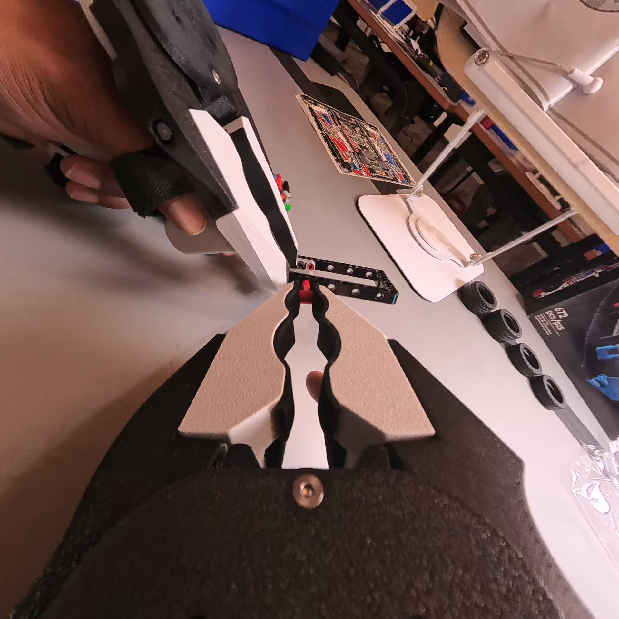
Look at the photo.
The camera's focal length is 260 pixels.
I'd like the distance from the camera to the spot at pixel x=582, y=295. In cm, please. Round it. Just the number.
38
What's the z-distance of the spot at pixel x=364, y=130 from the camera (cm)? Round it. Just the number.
47
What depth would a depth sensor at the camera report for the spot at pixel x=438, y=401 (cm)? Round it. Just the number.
7
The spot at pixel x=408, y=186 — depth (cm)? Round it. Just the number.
45
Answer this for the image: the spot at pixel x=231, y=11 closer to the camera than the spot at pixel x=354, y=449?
No
